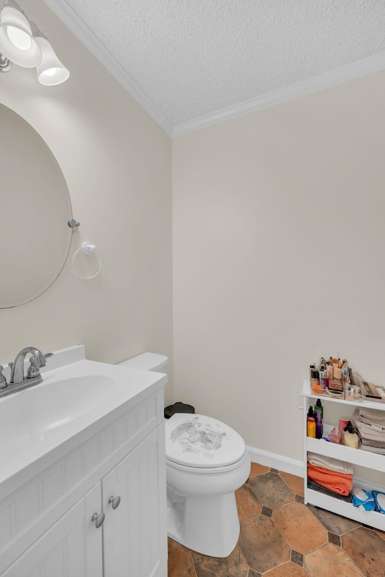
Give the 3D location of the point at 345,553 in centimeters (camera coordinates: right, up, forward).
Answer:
(71, -123, 123)

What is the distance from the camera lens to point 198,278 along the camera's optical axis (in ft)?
6.63

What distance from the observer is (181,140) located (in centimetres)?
208

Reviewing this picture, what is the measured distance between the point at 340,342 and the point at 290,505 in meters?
0.97

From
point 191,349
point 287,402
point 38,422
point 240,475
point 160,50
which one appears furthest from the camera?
point 191,349

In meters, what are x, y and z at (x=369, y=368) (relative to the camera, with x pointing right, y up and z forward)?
(1.02, -0.46, 1.52)

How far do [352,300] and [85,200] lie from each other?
62.7 inches

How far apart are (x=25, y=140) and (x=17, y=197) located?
233 millimetres

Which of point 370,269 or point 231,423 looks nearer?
point 370,269

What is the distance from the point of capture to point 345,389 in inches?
55.7

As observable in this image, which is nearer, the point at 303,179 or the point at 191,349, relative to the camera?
the point at 303,179

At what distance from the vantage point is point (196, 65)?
5.03 ft

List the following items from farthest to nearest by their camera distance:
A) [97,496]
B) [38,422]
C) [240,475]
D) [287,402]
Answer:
[287,402]
[240,475]
[38,422]
[97,496]

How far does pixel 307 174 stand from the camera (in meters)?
1.66

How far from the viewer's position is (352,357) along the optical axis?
1557 mm

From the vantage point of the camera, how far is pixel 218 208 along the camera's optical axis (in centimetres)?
193

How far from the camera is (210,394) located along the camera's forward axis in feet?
6.59

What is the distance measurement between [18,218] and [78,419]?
32.4 inches

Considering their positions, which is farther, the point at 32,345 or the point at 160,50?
the point at 160,50

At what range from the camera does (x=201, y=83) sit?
5.49 feet

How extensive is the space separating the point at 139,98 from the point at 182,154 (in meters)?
0.48

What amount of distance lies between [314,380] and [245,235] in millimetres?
1018

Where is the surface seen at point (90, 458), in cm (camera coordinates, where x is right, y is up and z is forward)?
(-27, -44, 69)
